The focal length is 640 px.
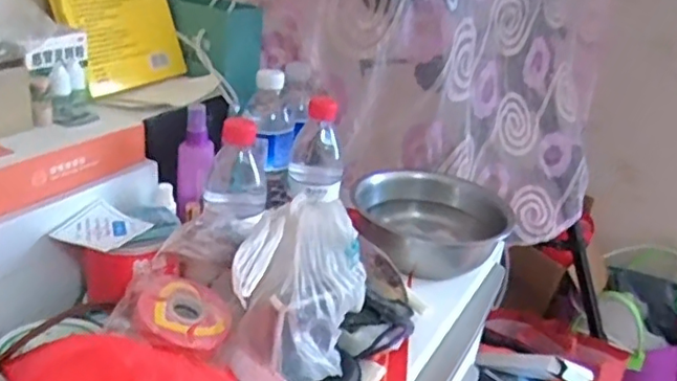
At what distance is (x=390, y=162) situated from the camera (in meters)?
1.01

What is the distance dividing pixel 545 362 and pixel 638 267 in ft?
2.46

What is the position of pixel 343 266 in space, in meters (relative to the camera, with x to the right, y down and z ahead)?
(0.004, 0.064, 0.537)

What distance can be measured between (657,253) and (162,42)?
1.48 m

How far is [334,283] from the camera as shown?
52.7 centimetres

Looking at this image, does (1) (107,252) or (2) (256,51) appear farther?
(2) (256,51)

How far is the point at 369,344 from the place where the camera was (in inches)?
24.02

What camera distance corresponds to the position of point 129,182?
24.50 inches

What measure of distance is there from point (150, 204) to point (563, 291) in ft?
4.37

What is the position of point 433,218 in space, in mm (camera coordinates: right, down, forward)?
(128, 38, 866)

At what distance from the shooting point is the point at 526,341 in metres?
1.43

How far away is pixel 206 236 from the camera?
1.917 ft

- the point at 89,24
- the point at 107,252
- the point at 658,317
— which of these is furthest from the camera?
the point at 658,317

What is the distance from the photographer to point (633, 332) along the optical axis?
147.9 centimetres

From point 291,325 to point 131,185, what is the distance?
230 mm

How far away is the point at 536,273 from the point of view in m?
1.71

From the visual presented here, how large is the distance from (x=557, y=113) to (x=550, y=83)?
0.06m

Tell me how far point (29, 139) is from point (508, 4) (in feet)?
2.32

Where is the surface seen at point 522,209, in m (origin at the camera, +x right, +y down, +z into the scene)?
(0.321, 0.034, 1.116)

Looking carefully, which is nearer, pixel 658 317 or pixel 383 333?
pixel 383 333

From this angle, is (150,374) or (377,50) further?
(377,50)

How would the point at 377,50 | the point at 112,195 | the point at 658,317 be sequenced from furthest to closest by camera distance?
the point at 658,317, the point at 377,50, the point at 112,195

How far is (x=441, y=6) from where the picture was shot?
2.588 feet
